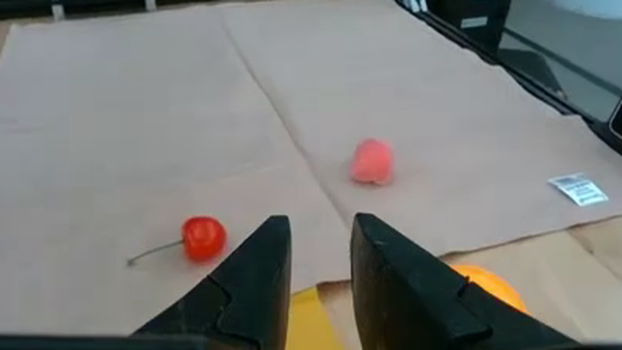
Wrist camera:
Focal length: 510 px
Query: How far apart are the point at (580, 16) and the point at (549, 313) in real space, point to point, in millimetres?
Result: Estimated: 3290 millimetres.
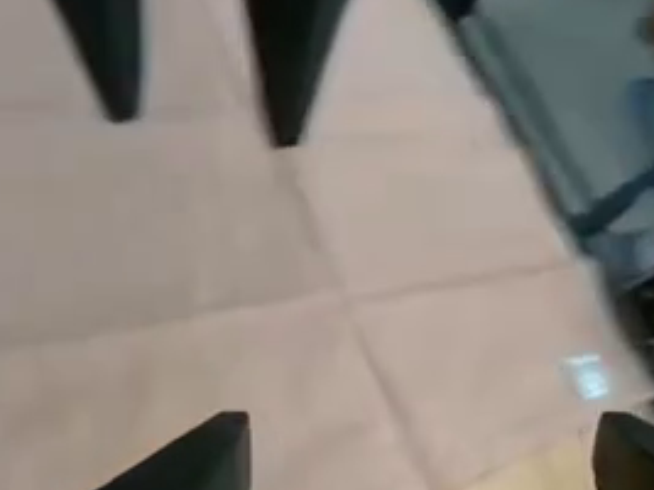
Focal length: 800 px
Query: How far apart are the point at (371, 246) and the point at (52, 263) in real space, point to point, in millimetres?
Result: Estimated: 177 millimetres.
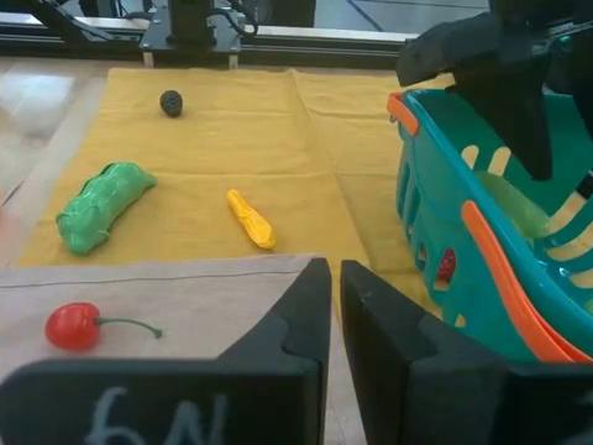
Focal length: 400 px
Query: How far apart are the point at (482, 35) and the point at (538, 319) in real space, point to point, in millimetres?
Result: Estimated: 153 millimetres.
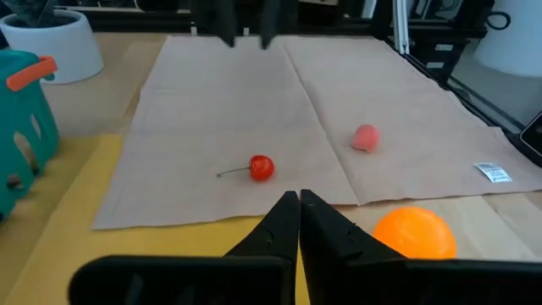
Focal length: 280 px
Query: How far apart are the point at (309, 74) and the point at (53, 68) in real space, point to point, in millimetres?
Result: Estimated: 338 millimetres.
